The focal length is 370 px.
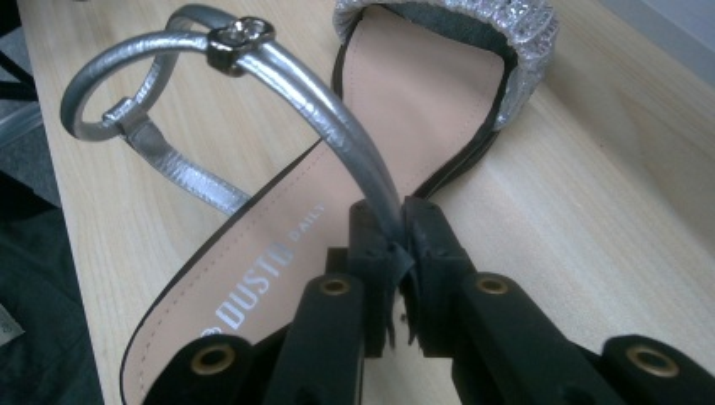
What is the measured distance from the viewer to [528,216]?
0.151 metres

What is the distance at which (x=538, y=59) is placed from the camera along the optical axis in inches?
5.62

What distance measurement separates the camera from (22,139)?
1.118 m

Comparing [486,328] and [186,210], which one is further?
[186,210]

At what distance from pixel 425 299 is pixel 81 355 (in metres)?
0.275

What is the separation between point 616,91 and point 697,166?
43 mm

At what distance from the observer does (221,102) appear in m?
0.201

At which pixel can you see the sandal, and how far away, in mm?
(397, 127), 175 mm

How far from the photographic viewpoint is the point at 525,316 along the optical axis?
0.062 meters

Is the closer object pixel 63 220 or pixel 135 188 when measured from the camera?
pixel 135 188

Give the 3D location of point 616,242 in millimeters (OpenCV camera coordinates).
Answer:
(102, 15, 142)

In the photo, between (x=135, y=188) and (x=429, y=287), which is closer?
(x=429, y=287)

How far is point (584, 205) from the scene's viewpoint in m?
0.148

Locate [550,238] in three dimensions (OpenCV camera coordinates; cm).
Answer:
(7.8, 1.4, 14.6)

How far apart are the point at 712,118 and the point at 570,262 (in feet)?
0.282

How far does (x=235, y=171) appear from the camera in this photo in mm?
183

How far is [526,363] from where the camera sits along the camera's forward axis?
52 mm
